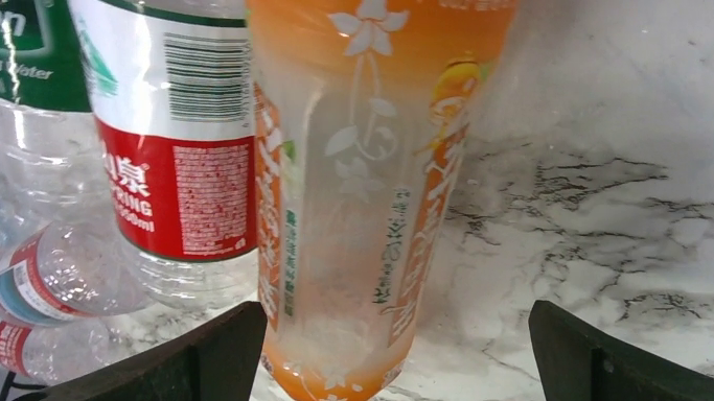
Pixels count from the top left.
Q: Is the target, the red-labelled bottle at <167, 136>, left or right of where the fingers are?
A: That's left.
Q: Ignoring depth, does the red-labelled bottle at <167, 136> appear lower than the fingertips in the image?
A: No.
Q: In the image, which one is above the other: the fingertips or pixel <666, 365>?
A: In the image, the fingertips are above pixel <666, 365>.
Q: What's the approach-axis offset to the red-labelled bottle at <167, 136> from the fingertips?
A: That'd be 34 millimetres.
